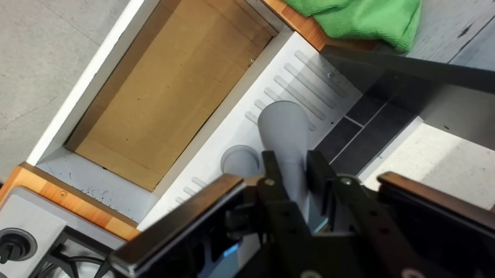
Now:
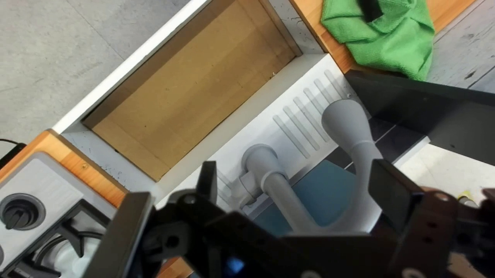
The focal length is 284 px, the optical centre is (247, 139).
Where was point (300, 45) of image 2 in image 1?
[273, 24]
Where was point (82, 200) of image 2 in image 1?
[66, 227]
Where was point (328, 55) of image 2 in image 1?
[296, 33]
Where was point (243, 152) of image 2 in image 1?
[220, 156]
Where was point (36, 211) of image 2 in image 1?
[26, 243]
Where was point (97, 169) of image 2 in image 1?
[77, 195]
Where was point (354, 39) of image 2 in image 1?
[320, 9]
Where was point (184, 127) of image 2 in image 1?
[167, 134]
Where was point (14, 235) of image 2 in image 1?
[15, 266]
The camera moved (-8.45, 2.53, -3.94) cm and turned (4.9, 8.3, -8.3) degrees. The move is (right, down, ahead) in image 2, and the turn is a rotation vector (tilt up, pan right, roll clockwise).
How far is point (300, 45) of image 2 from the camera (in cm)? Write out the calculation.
Match in image 1: (273, 24)
Lens distortion: small
Corrected for the turn = (273, 24) rotated by (-4.9, -8.3, 8.3) degrees = (246, 54)
Shift in x = 246 − 300 = -54 px
Pixels from centre = 246 − 247 = -1 px
Depth = (focal length × move right − pixels from centre × move ahead) / shift = (284 × (-8.45) − (-1) × (-3.94)) / (-54) = (-2399.8 − 3.94) / (-54) = -2403.74 / (-54) = 44.5 cm
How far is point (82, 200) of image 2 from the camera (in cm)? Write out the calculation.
Match in image 1: (66, 227)
Lens distortion: small
Corrected for the turn = (66, 227) rotated by (-4.9, -8.3, 8.3) degrees = (-20, 232)
Shift in x = -20 − 82 = -102 px
Pixels from centre = -20 − 247 = -267 px
Depth = (focal length × move right − pixels from centre × move ahead) / shift = (284 × (-8.45) − (-267) × (-3.94)) / (-102) = (-2399.8 − 1051.98) / (-102) = -3451.78 / (-102) = 33.8 cm
